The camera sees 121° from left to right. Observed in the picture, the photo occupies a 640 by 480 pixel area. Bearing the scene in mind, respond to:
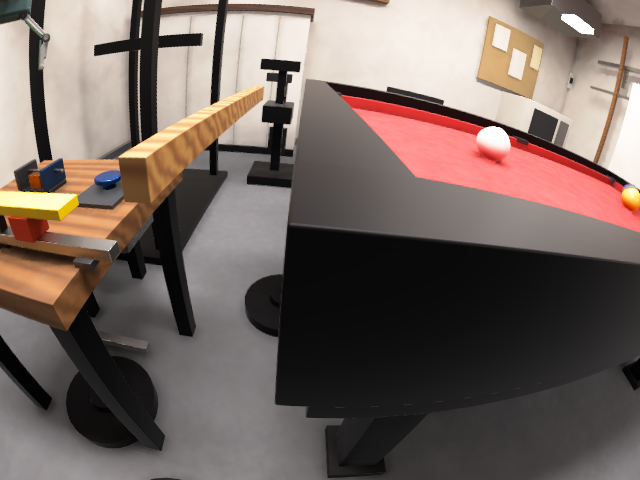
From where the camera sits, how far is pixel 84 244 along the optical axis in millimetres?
374

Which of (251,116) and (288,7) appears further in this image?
(251,116)

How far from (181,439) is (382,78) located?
3.812 meters

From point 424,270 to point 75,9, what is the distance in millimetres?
3167

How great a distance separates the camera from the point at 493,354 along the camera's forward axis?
197 millimetres

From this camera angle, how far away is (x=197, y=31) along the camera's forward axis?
240.0cm

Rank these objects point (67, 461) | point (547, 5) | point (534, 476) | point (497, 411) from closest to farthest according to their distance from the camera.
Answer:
point (67, 461) → point (534, 476) → point (497, 411) → point (547, 5)

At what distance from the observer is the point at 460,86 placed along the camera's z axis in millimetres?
3286

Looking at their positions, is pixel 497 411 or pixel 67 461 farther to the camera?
pixel 497 411

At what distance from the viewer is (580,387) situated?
1.022m

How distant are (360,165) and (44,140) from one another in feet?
5.966

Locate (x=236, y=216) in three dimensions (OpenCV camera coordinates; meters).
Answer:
(-0.563, -0.158, 1.979)

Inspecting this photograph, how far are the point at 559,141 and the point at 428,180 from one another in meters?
3.249

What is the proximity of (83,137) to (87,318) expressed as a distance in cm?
274.2

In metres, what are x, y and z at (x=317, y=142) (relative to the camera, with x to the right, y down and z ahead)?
(-0.002, -0.084, 0.251)

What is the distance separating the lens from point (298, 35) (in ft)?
8.256

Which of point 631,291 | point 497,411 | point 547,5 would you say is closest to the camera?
point 631,291

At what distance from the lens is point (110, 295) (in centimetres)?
120.1

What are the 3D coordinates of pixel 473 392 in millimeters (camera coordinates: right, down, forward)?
(143, 142, 232)

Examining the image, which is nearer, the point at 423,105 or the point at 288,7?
the point at 423,105

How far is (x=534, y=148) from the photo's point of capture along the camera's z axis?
1.375 m

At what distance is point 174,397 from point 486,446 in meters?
1.162

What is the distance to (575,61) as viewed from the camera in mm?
2843
